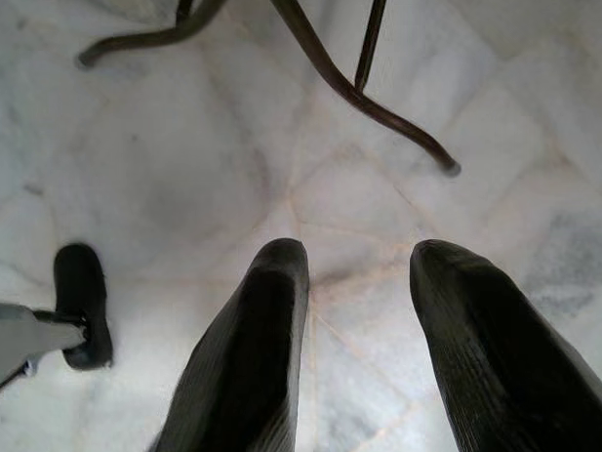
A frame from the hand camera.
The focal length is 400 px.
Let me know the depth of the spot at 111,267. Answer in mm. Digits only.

639

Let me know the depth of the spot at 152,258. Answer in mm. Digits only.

641

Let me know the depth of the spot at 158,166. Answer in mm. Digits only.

648

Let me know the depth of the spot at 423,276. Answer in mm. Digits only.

88

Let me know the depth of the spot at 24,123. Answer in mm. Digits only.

643

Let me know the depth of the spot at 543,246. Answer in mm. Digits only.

674

